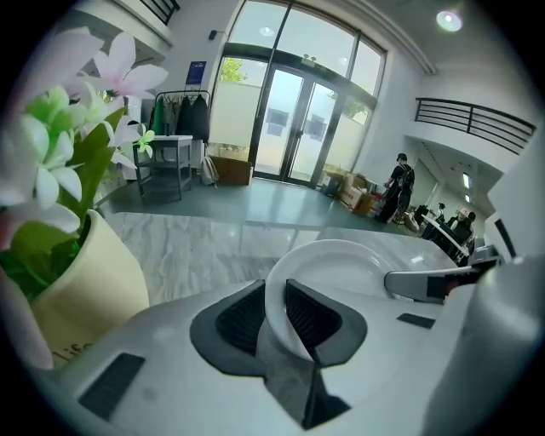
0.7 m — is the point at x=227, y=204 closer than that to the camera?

Nope.

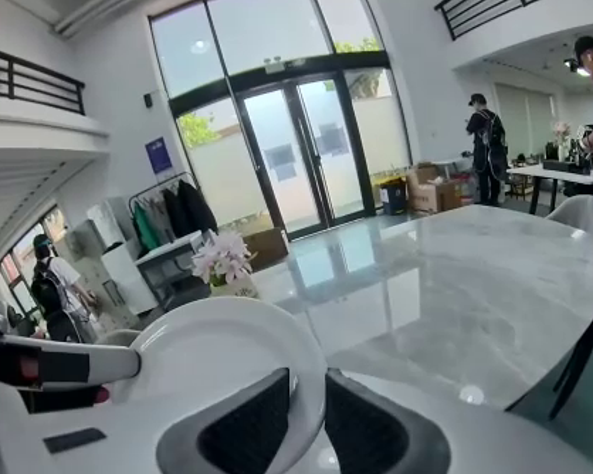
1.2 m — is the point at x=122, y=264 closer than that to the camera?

Nope.

